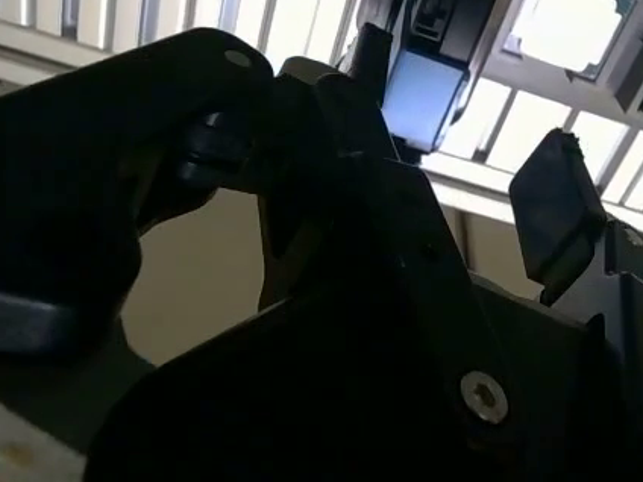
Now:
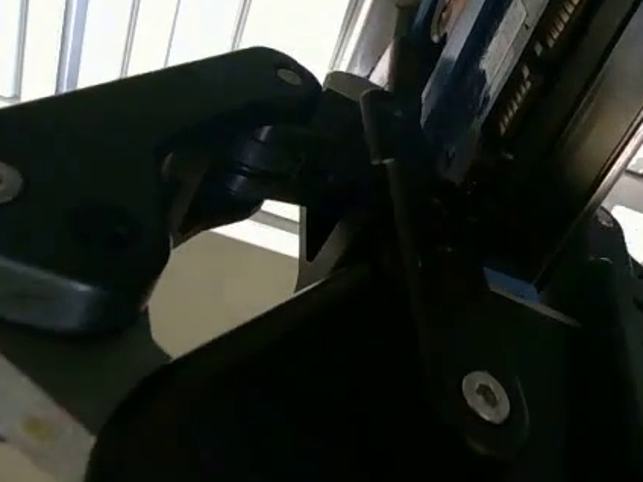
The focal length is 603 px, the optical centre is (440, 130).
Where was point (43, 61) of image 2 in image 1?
[130, 18]
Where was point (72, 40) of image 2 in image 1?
[152, 0]
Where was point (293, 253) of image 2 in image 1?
hidden
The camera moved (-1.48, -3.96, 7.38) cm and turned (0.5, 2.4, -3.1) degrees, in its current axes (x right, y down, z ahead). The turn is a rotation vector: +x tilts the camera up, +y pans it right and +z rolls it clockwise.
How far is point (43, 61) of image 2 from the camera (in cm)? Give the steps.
Match in image 1: (130, 18)
Lens distortion: small
Without the rotation = (130, 18) rotated by (-0.5, -2.4, 3.1) degrees = (105, 3)
Disparity in x = 105 - 43 = 62 px
Pixels from centre = 105 - 440 = -335 px
Depth = (focal length * move right - pixels from centre * move ahead) / disparity = (603 * (-1.48) - (-335) * 7.38) / 62 = (-892.44 - (-2472.3)) / 62 = 1579.86 / 62 = 25.5 cm
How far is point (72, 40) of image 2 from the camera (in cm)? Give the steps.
Match in image 1: (152, 0)
Lens distortion: small
Without the rotation = (152, 0) rotated by (-0.5, -2.4, 3.1) degrees = (128, -14)
Disparity in x = 128 - 72 = 56 px
Pixels from centre = 128 - 440 = -312 px
Depth = (focal length * move right - pixels from centre * move ahead) / disparity = (603 * (-1.48) - (-312) * 7.38) / 56 = (-892.44 - (-2302.56)) / 56 = 1410.12 / 56 = 25.2 cm
